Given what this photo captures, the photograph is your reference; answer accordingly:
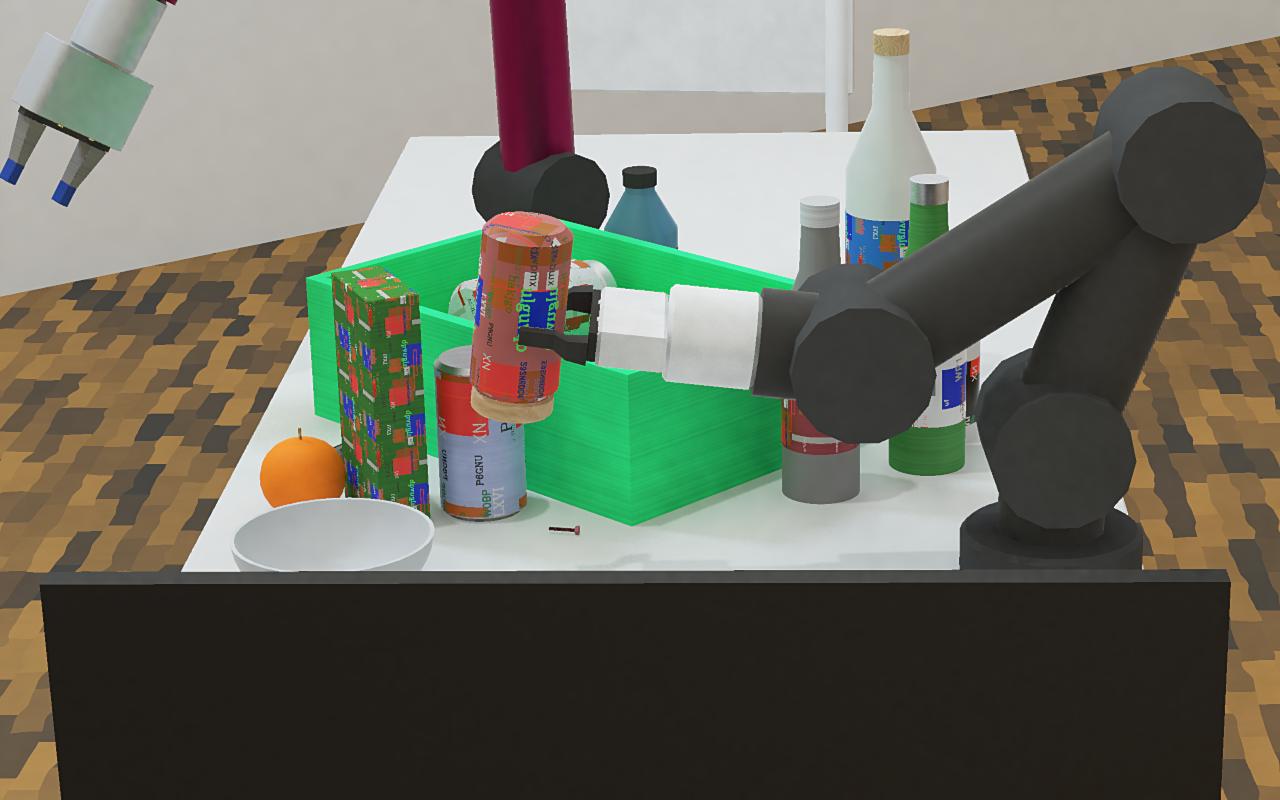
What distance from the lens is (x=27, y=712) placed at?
3.286 meters

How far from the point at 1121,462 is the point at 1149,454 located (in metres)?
2.065

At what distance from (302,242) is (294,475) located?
9.871ft

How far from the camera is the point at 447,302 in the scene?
8.112 ft

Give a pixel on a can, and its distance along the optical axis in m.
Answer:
[475,449], 2.145 m

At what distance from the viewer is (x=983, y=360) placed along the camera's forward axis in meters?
2.502

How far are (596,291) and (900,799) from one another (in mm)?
453

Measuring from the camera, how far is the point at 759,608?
1726 mm

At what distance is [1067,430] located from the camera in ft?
6.420

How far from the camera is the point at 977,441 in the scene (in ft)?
7.575

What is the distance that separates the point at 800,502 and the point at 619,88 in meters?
1.536

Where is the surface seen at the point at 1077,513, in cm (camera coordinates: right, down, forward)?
(30.1, 7.8, 197.7)

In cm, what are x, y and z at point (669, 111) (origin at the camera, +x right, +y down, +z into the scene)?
(5.7, -56.1, 558.3)

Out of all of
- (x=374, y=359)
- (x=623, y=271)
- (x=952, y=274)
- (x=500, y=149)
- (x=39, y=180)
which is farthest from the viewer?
(x=39, y=180)

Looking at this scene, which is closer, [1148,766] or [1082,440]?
[1148,766]

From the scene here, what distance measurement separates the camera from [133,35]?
2332 mm

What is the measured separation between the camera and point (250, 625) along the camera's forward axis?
68.77 inches

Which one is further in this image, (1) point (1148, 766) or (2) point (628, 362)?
(2) point (628, 362)

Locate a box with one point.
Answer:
(380,387)
